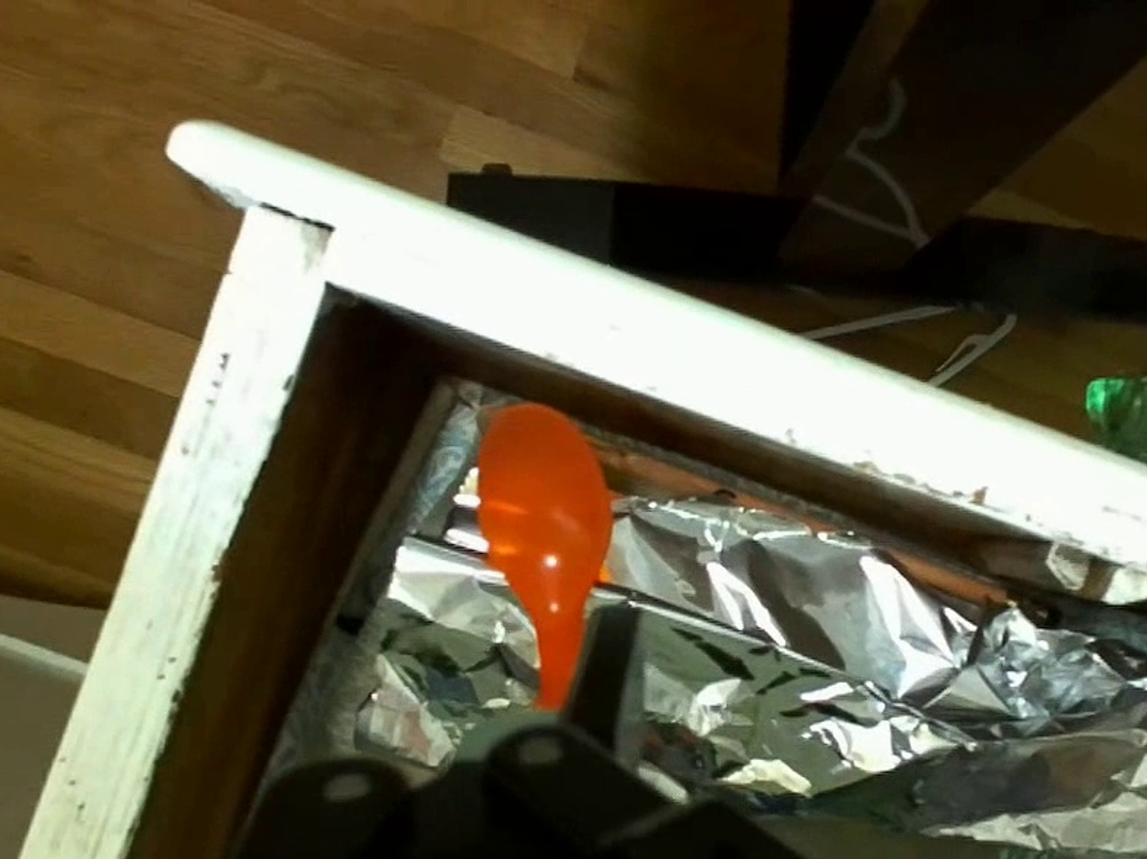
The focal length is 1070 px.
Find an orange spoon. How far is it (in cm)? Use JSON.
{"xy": [542, 502], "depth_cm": 26.4}
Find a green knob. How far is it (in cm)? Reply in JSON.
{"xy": [1144, 417], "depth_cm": 27.4}
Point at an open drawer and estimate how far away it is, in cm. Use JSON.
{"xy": [717, 350], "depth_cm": 22.6}
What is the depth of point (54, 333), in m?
0.94
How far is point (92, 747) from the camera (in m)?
0.22
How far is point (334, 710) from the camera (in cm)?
30.3
